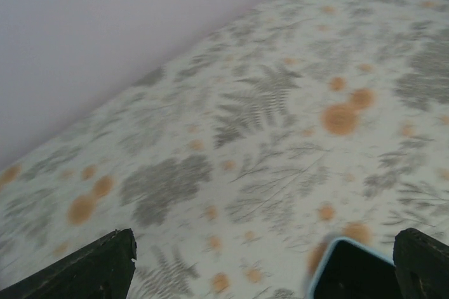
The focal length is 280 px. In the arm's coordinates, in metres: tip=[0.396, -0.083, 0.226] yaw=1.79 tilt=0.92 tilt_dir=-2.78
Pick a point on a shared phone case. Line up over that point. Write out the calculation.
Shared phone case: at (355, 273)
Where the gripper would land: (304, 272)
Gap right in the image ~ 0.050 m
Gap up in the image ~ -0.002 m
Image right, in the arm's axes = (cos(yaw), sin(yaw)) = (cos(1.79), sin(1.79)) = (-0.217, 0.976)
Image up, in the arm's axes = (-sin(yaw), cos(yaw)) = (-0.976, -0.217)
Move = gap right * image right + gap up * image up = 0.050 * (-0.217, 0.976) + (-0.002) * (-0.976, -0.217) = (-0.009, 0.049) m
Goal = tip + move = (0.396, -0.083) + (-0.009, 0.049) = (0.387, -0.034) m
Length of the move = sqrt((-0.009)**2 + 0.049**2) = 0.050 m
Lined up before the move (within 0.02 m)? 0.050 >= 0.02, so no
